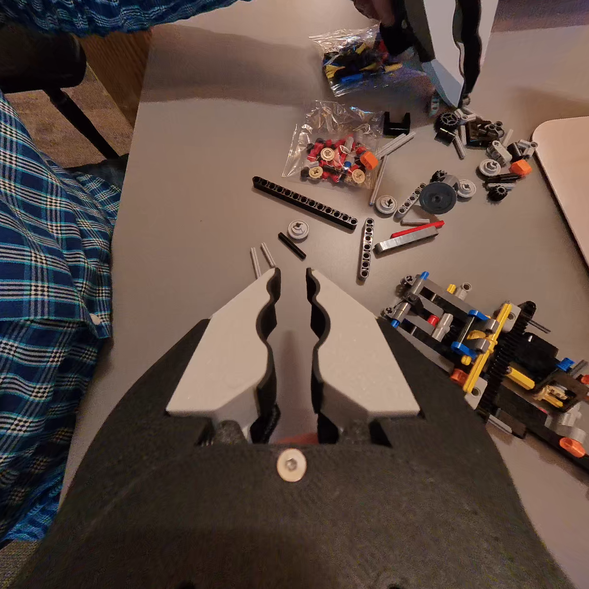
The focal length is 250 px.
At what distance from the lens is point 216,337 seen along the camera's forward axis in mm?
85

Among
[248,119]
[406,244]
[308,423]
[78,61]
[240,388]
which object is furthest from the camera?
[78,61]

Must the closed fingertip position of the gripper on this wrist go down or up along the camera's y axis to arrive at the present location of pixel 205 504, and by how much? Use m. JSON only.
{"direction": "down", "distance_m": 0.052}

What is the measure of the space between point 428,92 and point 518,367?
0.914 feet

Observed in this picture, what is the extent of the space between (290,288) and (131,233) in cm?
15.3

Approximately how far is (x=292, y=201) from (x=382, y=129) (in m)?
0.12

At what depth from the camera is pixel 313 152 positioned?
0.768 feet

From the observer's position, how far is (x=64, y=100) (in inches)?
19.07

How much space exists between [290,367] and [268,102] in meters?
0.27

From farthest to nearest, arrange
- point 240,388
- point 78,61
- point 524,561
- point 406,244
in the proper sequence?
1. point 78,61
2. point 406,244
3. point 240,388
4. point 524,561

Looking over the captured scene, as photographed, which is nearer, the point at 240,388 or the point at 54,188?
the point at 240,388

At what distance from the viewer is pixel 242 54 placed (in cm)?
28.0

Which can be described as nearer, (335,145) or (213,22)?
(335,145)

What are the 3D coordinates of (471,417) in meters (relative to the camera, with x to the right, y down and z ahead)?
(0.045, 0.031, 0.062)

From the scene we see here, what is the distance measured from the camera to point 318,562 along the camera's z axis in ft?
0.12

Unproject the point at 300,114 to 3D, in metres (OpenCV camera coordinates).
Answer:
(0.006, -0.186, 0.255)

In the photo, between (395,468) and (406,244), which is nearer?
(395,468)

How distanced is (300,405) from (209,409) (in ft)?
0.43

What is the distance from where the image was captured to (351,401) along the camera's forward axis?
0.07m

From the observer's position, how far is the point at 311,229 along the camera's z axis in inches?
8.65

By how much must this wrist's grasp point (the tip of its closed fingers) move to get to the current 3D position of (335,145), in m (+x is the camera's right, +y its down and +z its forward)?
(0.038, -0.125, 0.080)

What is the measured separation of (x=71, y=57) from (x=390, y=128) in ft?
1.19

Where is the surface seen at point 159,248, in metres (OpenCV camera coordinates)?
(-0.118, -0.040, 0.217)

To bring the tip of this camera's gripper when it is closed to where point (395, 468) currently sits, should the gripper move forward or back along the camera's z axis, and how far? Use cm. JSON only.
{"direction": "back", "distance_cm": 10.3}

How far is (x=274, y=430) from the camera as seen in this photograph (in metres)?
0.18

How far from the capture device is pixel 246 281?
0.21 metres

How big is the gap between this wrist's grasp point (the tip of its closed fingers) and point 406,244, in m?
0.11
